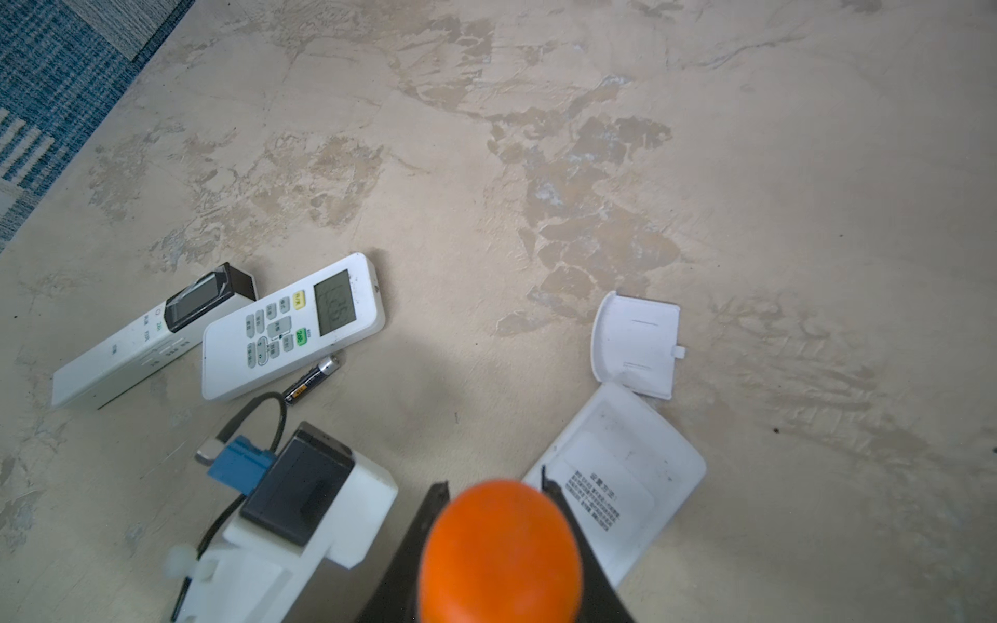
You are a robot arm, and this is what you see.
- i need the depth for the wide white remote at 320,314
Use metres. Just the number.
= 0.232
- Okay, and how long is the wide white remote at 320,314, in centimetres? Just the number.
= 13.4
